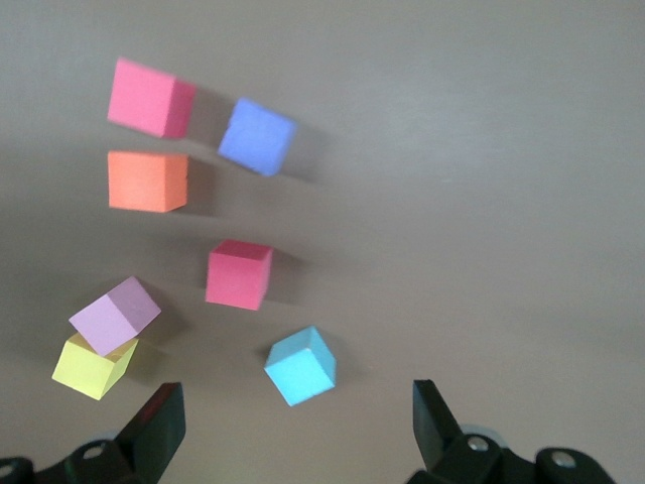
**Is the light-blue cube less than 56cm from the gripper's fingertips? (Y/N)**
Y

